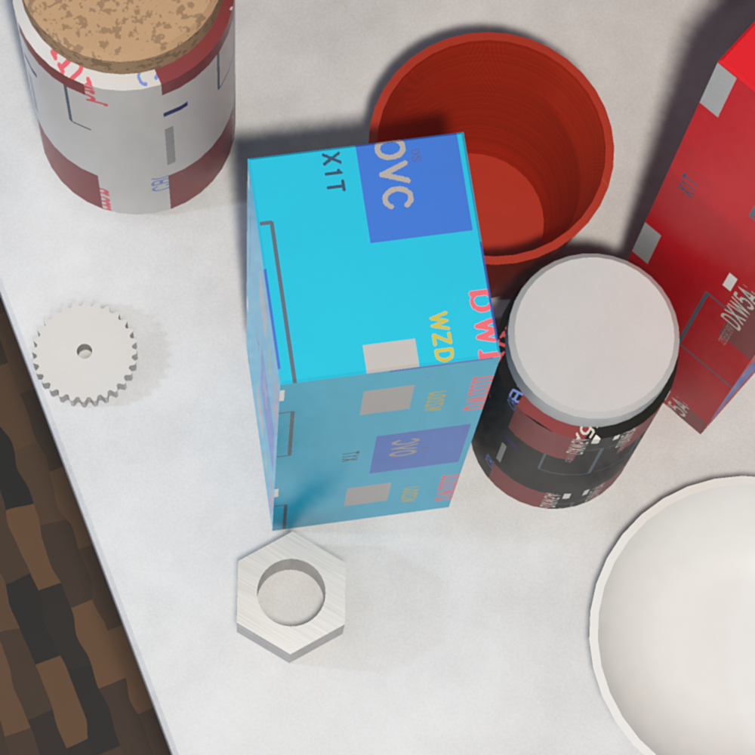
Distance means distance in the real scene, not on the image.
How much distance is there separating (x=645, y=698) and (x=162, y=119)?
0.269m

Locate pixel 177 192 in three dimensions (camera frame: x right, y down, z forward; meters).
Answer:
(-0.074, -0.069, 0.999)

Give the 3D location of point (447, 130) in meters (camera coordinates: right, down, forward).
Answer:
(0.026, -0.092, 1.007)

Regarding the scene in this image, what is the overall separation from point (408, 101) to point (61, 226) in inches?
5.72

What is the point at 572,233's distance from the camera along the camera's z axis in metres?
0.935

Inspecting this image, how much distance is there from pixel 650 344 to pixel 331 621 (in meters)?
0.166

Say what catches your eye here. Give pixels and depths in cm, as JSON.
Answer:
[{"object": "nut", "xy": [304, 562], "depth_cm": 96.7}, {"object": "gear", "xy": [92, 370], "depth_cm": 99.3}]

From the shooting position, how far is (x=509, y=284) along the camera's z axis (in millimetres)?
987

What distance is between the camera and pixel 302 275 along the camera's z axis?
0.798 metres

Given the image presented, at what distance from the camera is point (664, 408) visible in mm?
1009

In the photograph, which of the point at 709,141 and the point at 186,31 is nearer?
the point at 709,141

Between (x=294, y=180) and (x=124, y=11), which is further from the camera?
(x=124, y=11)

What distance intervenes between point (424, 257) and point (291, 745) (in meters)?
0.241

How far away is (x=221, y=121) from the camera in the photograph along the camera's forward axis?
3.183 feet

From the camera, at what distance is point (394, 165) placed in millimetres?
809

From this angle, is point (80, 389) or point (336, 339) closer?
point (336, 339)

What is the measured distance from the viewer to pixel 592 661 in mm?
954

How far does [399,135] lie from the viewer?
38.51 inches
